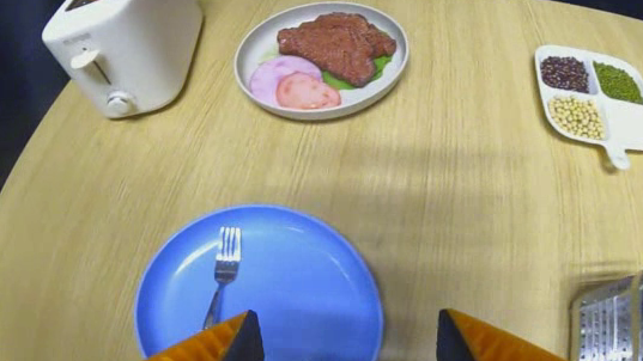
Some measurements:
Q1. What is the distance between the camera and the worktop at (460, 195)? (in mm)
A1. ~328mm

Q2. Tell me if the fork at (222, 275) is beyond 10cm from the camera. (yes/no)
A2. yes

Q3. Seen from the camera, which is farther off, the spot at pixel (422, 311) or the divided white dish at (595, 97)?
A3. the divided white dish at (595, 97)

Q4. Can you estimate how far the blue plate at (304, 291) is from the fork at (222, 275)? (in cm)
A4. ~7.1cm

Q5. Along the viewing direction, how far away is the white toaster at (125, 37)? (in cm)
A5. ~33.0cm

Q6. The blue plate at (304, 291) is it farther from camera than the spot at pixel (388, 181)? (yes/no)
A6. no

